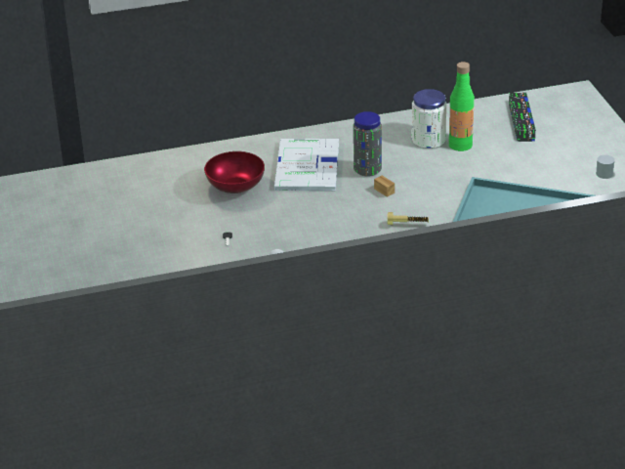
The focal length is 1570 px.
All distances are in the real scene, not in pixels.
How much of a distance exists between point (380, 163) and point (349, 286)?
0.790 metres

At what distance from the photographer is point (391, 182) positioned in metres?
3.800

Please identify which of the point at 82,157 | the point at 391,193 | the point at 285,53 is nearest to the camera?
the point at 391,193

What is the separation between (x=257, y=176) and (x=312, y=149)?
0.223 metres

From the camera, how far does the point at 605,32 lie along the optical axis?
20.456ft

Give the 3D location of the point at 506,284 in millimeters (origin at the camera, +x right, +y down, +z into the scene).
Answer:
(400, 104, 3243)

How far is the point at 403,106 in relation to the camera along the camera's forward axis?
581.1 cm

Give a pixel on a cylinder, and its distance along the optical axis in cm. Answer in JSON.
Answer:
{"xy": [604, 166], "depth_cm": 381.9}

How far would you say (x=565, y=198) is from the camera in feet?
12.360

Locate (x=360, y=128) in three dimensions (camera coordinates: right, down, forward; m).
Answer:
(0.117, -0.256, 3.798)

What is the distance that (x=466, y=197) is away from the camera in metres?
3.752

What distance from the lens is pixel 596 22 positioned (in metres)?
6.304

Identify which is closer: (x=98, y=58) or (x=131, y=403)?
(x=131, y=403)

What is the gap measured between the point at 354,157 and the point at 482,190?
12.86 inches

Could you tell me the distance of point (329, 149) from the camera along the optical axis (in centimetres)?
395.8

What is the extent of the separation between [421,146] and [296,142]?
31.7cm

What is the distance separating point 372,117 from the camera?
3814 millimetres

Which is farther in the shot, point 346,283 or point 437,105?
point 437,105
